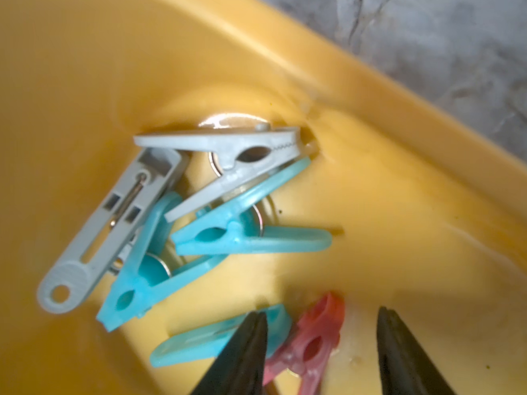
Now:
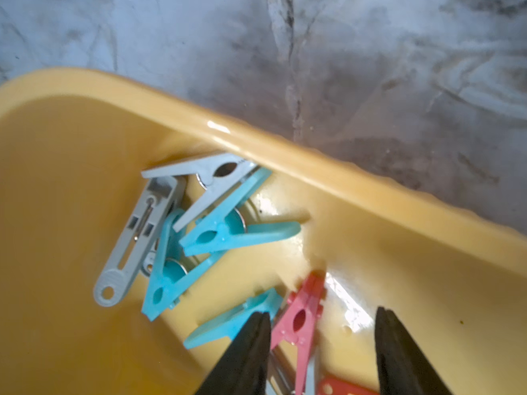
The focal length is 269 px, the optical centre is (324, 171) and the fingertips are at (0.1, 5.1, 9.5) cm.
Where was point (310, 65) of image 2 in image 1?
[374, 51]
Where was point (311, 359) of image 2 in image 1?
out of view
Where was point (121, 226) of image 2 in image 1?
[93, 204]
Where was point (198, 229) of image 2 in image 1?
[200, 223]
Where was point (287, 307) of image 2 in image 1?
[300, 329]
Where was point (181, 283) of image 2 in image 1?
[162, 288]
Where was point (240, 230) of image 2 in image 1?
[255, 232]
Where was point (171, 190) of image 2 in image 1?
[170, 167]
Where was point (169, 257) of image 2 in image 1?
[149, 253]
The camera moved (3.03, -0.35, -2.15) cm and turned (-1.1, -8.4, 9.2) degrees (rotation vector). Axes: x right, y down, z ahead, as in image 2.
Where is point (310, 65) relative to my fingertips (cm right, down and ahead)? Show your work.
In image 1: (374, 51)
Lens distortion: small
Without the rotation = (374, 51) rotated by (1.1, 8.4, -9.2) degrees = (395, 31)
Disparity in x = 395 − 310 = 85 px
Pixels from centre = 395 − 324 = 71 px
Depth = (focal length × move right − pixels from centre × move ahead) / disparity = (269 × 3.03 − 71 × (-2.15)) / 85 = (815.07 − (-152.65)) / 85 = 967.72 / 85 = 11.4 cm
Right of the camera ≈ -0.6 cm
Down from the camera ≈ -4.2 cm
Offset = (right, down, depth) − fingertips = (-0.6, -4.2, 11.4) − (0.1, 5.1, 9.5) = (-0.7, -9.3, 1.9) cm
Between the fingers? no
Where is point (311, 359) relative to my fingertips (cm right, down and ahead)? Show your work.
In image 1: out of view, so can't triangulate
Depth ≈ 12.9 cm
Right of the camera ≈ -0.6 cm
Down from the camera ≈ 8.4 cm
Offset = (right, down, depth) − fingertips = (-0.6, 8.4, 12.9) − (0.1, 5.1, 9.5) = (-0.7, 3.3, 3.4) cm
Between the fingers? no
